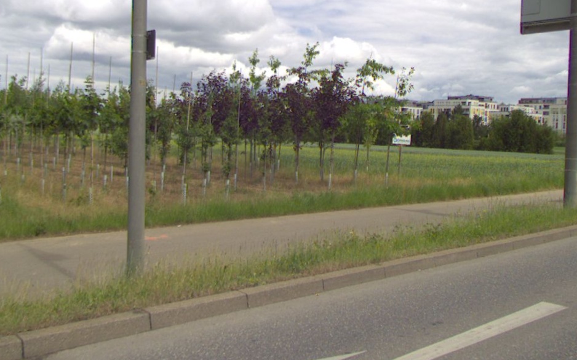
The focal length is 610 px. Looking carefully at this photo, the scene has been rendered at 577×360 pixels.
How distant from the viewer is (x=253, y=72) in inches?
1253

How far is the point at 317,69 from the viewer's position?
29.0 m

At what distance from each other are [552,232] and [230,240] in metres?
5.44

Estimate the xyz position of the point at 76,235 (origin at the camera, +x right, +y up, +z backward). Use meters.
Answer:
(-4.08, -1.03, -11.57)

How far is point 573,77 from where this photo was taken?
14.1m

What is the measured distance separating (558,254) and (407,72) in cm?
1764

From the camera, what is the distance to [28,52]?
20.0 meters

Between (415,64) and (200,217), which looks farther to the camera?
(415,64)

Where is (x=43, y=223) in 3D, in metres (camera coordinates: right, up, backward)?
(-4.77, -0.81, -11.64)

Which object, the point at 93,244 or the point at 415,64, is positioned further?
the point at 415,64

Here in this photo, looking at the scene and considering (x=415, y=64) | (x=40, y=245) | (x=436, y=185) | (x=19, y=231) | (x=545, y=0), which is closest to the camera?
(x=40, y=245)

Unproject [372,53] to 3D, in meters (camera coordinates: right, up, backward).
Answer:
(3.63, 5.32, -26.67)

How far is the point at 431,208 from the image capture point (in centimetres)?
1830

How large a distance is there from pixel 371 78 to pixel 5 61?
583 inches

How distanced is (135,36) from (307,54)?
2341 centimetres

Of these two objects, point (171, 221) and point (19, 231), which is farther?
point (171, 221)

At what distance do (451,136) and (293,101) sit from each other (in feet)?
195

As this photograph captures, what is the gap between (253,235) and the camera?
1217 centimetres

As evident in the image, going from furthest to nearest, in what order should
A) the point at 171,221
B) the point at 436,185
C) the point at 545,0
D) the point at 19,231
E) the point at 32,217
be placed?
the point at 436,185, the point at 545,0, the point at 171,221, the point at 32,217, the point at 19,231

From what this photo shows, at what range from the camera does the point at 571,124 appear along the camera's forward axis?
14157 millimetres

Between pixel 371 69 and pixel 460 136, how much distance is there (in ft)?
186

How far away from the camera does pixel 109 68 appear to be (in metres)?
20.8

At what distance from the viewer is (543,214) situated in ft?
36.7
